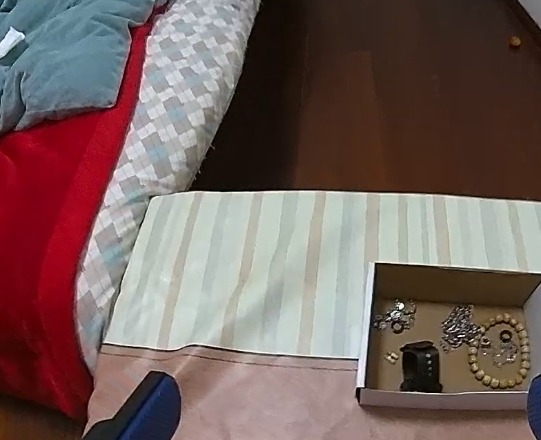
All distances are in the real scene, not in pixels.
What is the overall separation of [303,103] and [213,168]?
378 mm

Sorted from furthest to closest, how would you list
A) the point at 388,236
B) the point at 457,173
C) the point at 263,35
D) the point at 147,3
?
the point at 263,35, the point at 457,173, the point at 147,3, the point at 388,236

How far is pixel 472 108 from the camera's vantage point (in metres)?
1.246

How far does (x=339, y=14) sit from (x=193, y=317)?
1688mm

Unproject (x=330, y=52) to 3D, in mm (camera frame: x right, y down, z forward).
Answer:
(208, -644, 1531)

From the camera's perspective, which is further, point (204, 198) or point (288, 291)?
point (204, 198)

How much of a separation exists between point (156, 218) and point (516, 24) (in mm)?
1869

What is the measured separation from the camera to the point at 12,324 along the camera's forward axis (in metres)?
0.464

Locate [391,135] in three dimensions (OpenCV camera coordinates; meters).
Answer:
(0.354, -0.257, 1.211)

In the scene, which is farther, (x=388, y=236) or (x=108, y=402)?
(x=388, y=236)

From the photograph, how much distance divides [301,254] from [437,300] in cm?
15.8

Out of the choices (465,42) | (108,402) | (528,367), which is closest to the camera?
(528,367)

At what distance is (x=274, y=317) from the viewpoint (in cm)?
43.8

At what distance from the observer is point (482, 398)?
302 millimetres

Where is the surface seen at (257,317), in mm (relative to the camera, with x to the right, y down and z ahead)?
(-15, 101, 438)

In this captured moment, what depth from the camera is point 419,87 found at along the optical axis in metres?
1.341

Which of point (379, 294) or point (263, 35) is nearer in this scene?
point (379, 294)

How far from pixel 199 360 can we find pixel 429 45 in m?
1.537

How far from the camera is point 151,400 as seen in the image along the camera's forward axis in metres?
0.099

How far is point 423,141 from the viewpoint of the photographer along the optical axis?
3.870ft

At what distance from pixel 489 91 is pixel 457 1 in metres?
0.789

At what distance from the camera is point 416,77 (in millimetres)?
1375

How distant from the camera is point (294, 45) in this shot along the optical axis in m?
1.597
